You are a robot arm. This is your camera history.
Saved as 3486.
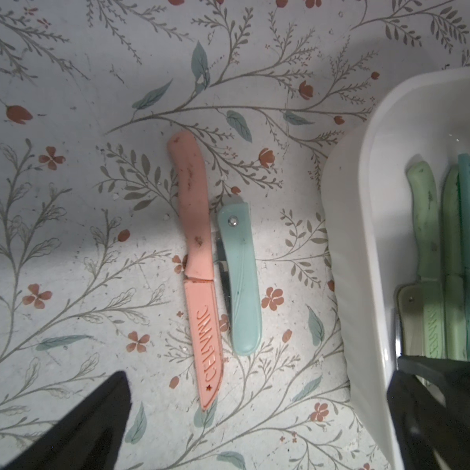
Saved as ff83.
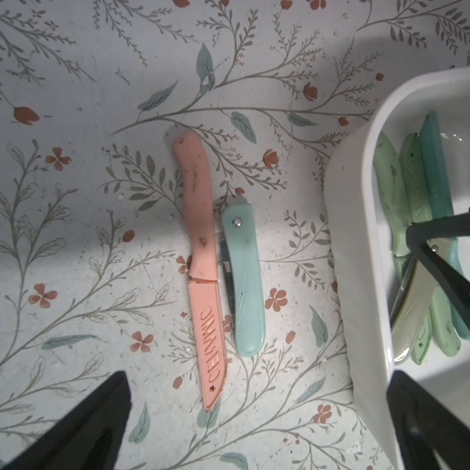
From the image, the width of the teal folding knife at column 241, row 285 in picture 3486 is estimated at 25 millimetres.
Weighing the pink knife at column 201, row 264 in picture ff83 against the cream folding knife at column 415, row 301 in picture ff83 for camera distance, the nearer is the pink knife.
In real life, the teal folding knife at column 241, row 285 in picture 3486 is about 98 millimetres long.
